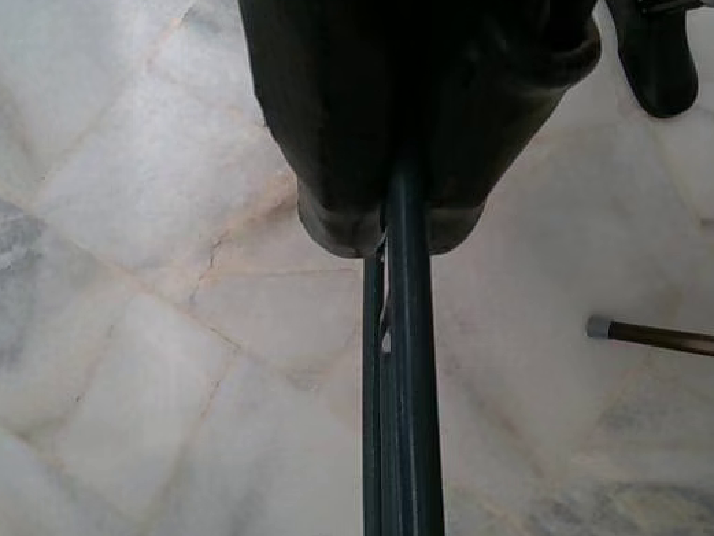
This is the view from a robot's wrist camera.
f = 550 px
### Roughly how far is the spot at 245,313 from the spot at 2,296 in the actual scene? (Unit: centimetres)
30.2

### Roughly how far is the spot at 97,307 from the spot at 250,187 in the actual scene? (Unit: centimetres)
23.5

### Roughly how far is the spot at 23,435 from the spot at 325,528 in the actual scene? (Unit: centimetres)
38.9

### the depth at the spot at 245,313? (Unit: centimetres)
65.0

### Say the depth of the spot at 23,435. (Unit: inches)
26.6

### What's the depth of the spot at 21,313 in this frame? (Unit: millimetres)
672

